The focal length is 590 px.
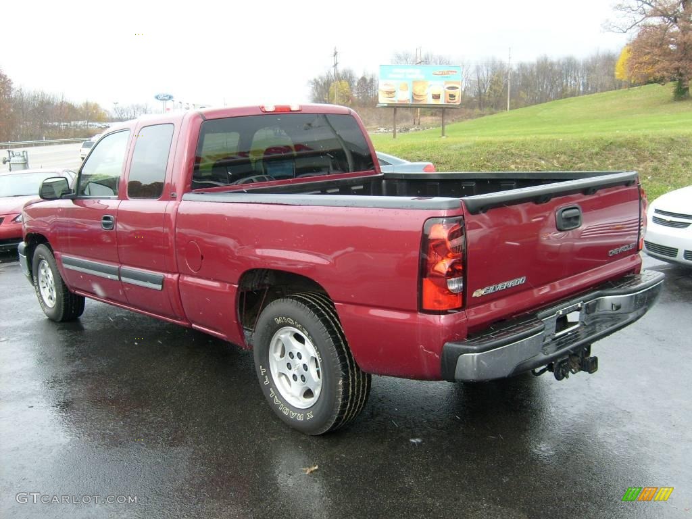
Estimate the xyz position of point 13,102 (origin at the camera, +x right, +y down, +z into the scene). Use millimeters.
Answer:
(-33830, -15971, 59469)

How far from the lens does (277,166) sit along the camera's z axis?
455 cm

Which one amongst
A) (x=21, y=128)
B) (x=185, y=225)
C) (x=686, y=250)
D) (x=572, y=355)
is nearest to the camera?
(x=572, y=355)

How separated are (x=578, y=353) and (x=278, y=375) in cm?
177

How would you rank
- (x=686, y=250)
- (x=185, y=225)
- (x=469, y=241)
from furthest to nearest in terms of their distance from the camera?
(x=686, y=250)
(x=185, y=225)
(x=469, y=241)

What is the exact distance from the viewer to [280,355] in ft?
11.9

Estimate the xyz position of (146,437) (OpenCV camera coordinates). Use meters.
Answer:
(-1.23, 1.09, 3.60)

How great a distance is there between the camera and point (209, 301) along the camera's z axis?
12.7 feet

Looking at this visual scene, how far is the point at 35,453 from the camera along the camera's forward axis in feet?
11.4

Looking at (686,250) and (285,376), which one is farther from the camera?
(686,250)

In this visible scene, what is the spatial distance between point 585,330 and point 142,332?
4152mm

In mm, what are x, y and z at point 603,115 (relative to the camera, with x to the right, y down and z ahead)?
(19747, -10999, 44812)

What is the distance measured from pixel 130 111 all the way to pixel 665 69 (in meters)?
43.9

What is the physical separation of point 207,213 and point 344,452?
5.58 feet

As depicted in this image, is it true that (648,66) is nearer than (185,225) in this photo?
No

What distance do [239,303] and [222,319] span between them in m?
0.18

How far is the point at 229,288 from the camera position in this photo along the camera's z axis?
3703 millimetres

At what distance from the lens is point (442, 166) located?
17.3m

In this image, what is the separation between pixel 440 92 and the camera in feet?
115

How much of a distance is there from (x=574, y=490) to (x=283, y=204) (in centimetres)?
211

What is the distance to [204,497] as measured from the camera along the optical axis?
116 inches

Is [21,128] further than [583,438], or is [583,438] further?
[21,128]

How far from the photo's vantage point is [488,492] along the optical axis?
9.50 ft
